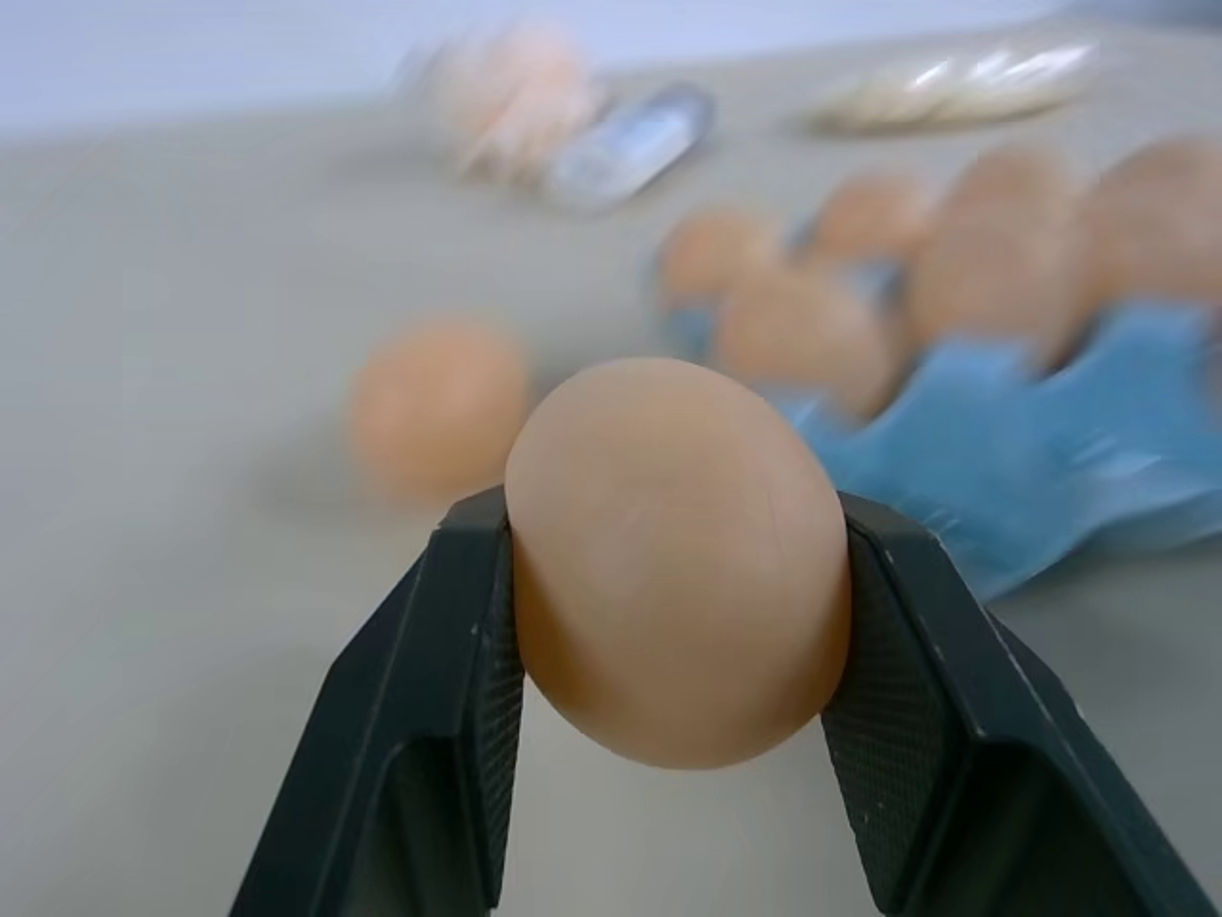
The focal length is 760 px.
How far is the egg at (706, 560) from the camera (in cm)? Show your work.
Physical span ≈ 3.5 cm
Edge pixels: (514, 577), (845, 548)
Span in the image = √((845 − 514)² + (577 − 548)²) = 332 px
Distance from the camera = focal length × physical span / span in the image = 760 × 3.5 / 332 = 8.0 cm
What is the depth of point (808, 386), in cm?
16.6
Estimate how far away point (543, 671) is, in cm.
8.1
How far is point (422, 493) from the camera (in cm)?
18.3
